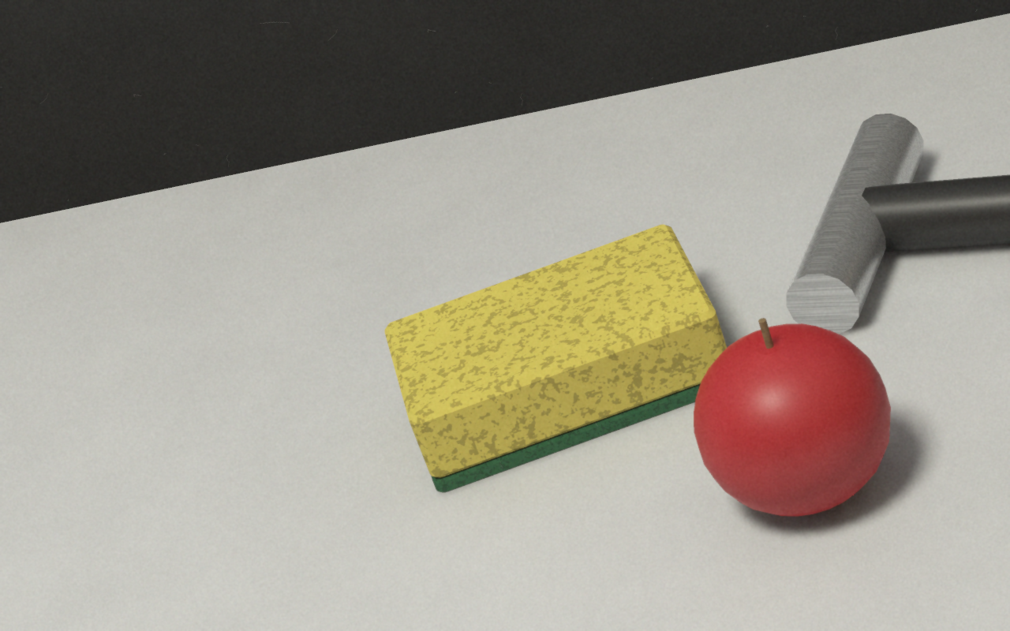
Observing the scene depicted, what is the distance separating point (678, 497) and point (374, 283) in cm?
23.2

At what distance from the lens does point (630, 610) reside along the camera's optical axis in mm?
803

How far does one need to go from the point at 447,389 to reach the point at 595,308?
62 mm

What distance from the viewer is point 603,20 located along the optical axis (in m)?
1.297

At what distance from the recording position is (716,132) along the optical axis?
1.055 meters

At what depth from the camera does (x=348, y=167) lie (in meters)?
1.133

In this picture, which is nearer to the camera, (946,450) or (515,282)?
(946,450)

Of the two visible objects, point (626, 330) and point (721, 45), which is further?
point (721, 45)

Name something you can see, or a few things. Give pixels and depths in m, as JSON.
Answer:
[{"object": "sponge", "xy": [555, 356], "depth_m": 0.881}]

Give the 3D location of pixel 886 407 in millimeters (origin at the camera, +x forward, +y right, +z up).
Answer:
(801, 121, -29)

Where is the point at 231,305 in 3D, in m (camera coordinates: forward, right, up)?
(1.057, -0.115, 0.004)

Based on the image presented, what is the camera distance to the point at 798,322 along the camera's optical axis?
2.961 feet

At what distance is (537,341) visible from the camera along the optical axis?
89.3cm

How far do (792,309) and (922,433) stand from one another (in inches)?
3.34

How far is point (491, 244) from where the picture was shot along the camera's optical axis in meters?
1.033

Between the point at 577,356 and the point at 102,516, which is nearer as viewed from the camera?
the point at 577,356

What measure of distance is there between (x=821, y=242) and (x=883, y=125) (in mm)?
81

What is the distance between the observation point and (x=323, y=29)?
1.322m
